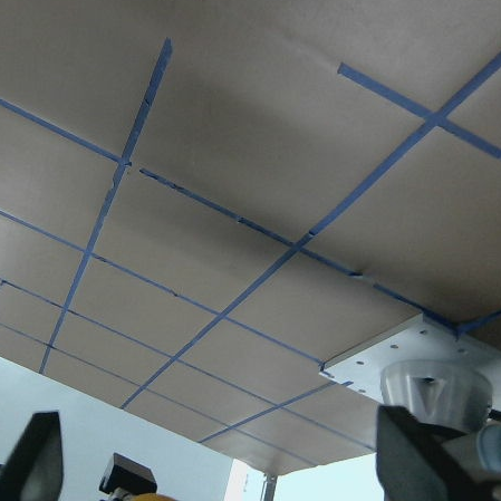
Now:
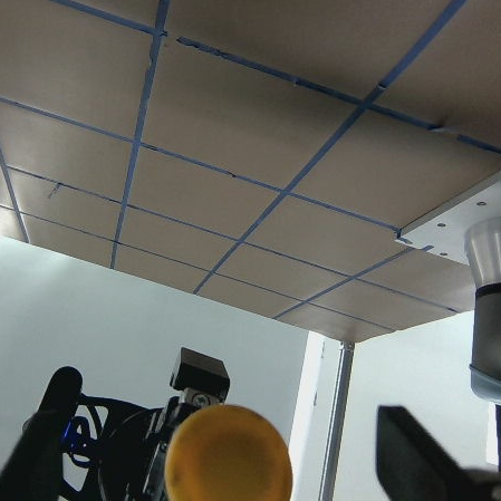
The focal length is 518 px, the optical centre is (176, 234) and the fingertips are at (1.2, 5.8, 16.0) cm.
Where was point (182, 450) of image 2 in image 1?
out of view
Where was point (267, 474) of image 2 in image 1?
out of view
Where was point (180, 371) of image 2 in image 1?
[112, 473]
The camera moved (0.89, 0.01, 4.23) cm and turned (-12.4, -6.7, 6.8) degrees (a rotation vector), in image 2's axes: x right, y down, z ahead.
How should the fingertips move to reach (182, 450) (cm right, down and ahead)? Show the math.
Same point in image 1: out of view, so can't triangulate
Depth ≈ 15.2 cm
Right of the camera = (x - centre x) * depth / focal length = (182 - 176) * 15.2 / 518 = 0.2 cm
Down from the camera = (y - centre y) * depth / focal length = (450 - 234) * 15.2 / 518 = 6.3 cm
Offset = (right, down, depth) - fingertips = (0.2, 6.3, 15.2) - (1.2, 5.8, 16.0) = (-1.0, 0.5, -0.8) cm
Between the fingers? yes
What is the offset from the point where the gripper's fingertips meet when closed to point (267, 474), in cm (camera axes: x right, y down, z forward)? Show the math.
Same point in image 1: out of view, so can't triangulate
Depth ≈ 15.1 cm
Right of the camera = (x - centre x) * depth / focal length = (267 - 176) * 15.1 / 518 = 2.7 cm
Down from the camera = (y - centre y) * depth / focal length = (474 - 234) * 15.1 / 518 = 7.0 cm
Offset = (right, down, depth) - fingertips = (2.7, 7.0, 15.1) - (1.2, 5.8, 16.0) = (1.5, 1.2, -0.9) cm
Between the fingers? maybe
